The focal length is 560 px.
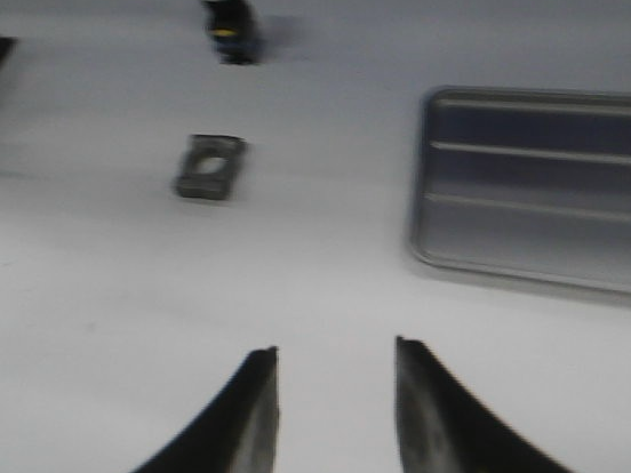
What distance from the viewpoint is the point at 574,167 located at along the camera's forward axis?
14.28 inches

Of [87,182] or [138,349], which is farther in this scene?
[87,182]

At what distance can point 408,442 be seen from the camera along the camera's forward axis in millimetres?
93

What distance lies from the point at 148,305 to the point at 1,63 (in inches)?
12.31

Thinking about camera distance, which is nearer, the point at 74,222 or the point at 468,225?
the point at 468,225

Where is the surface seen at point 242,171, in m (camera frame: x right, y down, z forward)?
(-0.053, -0.047, 0.410)

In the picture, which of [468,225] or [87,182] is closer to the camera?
[468,225]

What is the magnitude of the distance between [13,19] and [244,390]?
0.589 meters

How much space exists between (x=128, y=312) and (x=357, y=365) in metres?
0.152

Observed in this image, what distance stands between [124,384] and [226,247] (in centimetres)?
10.5

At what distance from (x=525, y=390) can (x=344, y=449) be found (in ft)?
0.333

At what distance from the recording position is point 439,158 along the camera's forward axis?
38.5 cm

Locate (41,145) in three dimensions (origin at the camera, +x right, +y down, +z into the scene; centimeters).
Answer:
(-22.0, -7.3, 46.0)

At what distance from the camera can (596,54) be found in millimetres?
409

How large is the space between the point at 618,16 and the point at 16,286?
1.569 feet

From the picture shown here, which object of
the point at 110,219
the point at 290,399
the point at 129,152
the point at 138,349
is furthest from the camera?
the point at 129,152

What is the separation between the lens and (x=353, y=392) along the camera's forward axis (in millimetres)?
316

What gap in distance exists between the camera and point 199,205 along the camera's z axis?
402 mm

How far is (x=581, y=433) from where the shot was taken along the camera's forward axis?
0.286 meters

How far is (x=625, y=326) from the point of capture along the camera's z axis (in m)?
0.309

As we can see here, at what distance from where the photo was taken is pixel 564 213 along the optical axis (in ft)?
1.141

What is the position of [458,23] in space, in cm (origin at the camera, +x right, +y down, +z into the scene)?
(11.5, -17.1, 45.0)

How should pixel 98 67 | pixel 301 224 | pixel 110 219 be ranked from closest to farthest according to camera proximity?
1. pixel 301 224
2. pixel 110 219
3. pixel 98 67
